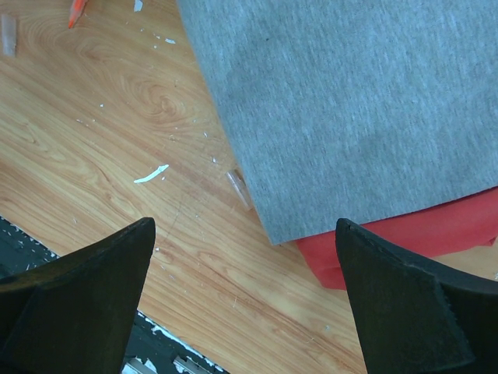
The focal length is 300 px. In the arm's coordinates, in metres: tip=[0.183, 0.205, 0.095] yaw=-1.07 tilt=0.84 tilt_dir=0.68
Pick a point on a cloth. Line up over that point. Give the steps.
Cloth: at (464, 224)
Spot straight below the gripper: (253, 210)
Error right in the picture ≈ 0.126 m
Error up in the picture ≈ -0.003 m
Picture right, in the arm's axes = (cos(yaw), sin(yaw)) = (cos(-1.07), sin(-1.07)) = (0.480, -0.877)
Picture up, in the arm's axes = (-sin(yaw), cos(yaw)) = (0.877, 0.480)
Move = error right × picture right + error up × picture up = 0.126 × (0.480, -0.877) + (-0.003) × (0.877, 0.480) = (0.058, -0.112) m
New position = tip + move = (0.183, 0.205) + (0.058, -0.112) = (0.241, 0.093) m
Length of the move = √(0.058² + (-0.112)²) = 0.126 m
Lined up before moving (within 0.02 m)? 0.126 ≥ 0.02, so no
